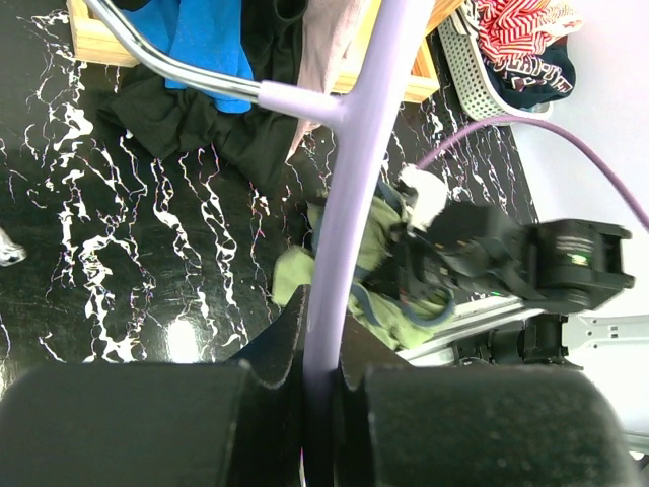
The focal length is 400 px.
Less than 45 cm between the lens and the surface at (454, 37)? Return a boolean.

false

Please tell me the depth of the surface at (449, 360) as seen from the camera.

63.3 cm

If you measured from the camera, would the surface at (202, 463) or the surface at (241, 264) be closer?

the surface at (202, 463)

